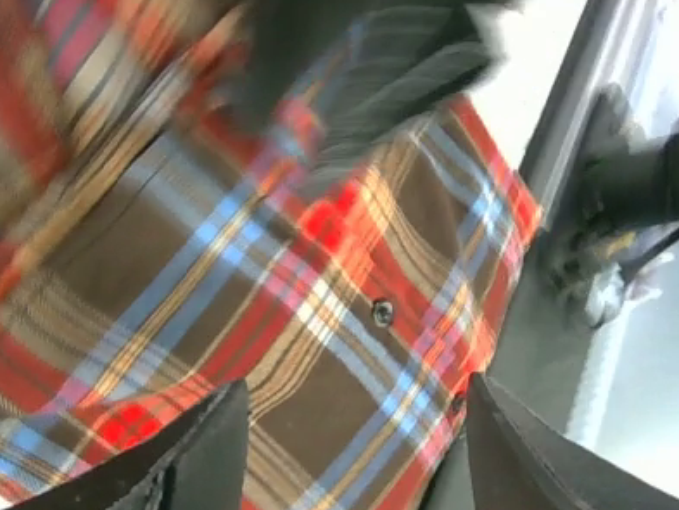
The nearer to the camera, of point (595, 140) and point (417, 108), is point (417, 108).
Between point (628, 111) and point (197, 481), the more distant from the lens is point (628, 111).
The depth of point (182, 395) is 9.0 in.
The range from the camera to point (375, 108) is 8.2 in.
